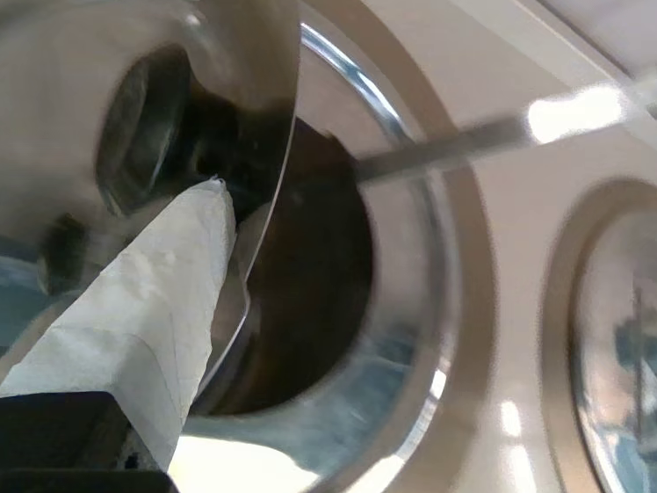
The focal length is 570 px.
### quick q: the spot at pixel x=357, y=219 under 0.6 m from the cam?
yes

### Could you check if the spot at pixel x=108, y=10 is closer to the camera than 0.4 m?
yes

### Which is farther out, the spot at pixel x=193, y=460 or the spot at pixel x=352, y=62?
The spot at pixel x=352, y=62, I'd say.

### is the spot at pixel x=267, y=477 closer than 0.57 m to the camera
yes

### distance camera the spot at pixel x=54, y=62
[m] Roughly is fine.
Maybe 0.22 m.

